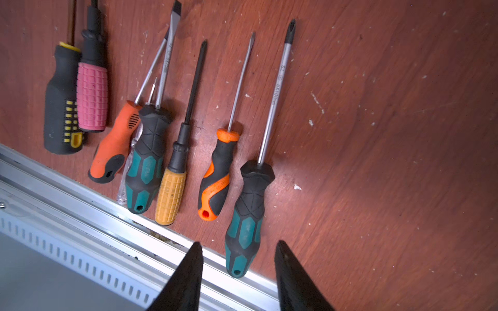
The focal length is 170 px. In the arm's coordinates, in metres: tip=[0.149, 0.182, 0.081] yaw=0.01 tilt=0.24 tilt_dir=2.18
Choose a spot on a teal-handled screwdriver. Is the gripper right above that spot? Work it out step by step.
Teal-handled screwdriver: at (248, 215)
Spot straight below the gripper: (252, 201)
Offset right in the picture ≈ -0.003 m
Offset up in the picture ≈ -0.012 m
Picture right, in the arm's axes = (cos(yaw), sin(yaw)) = (cos(0.01), sin(0.01)) = (1.000, 0.010)
Picture up, in the arm's axes = (-sin(yaw), cos(yaw)) = (-0.010, 1.000)
Move = offset right × picture right + offset up × picture up = -0.003 × (1.000, 0.010) + (-0.012) × (-0.010, 1.000) = (-0.003, -0.012) m
New position = tip + move = (0.149, 0.182) + (-0.003, -0.012) = (0.146, 0.170) m
Distance to move = √((-0.003)² + (-0.012)²) = 0.012 m
Lined up (within 0.02 m)? 0.012 < 0.02, so yes
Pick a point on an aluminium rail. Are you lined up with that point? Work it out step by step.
Aluminium rail: at (81, 188)
Spot straight below the gripper: (252, 201)
Offset right in the picture ≈ -0.201 m
Offset up in the picture ≈ -0.016 m (measured in the arm's xy plane; from this camera angle, the point appears above the landing spot)
Picture right, in the arm's axes = (cos(yaw), sin(yaw)) = (cos(0.01), sin(0.01)) = (1.000, 0.010)
Picture up, in the arm's axes = (-sin(yaw), cos(yaw)) = (-0.010, 1.000)
Move = offset right × picture right + offset up × picture up = -0.201 × (1.000, 0.010) + (-0.016) × (-0.010, 1.000) = (-0.201, -0.018) m
New position = tip + move = (0.149, 0.182) + (-0.201, -0.018) = (-0.052, 0.164) m
Distance to move = √((-0.201)² + (-0.018)²) = 0.202 m
Lined up (within 0.02 m)? 0.202 ≥ 0.02, so no
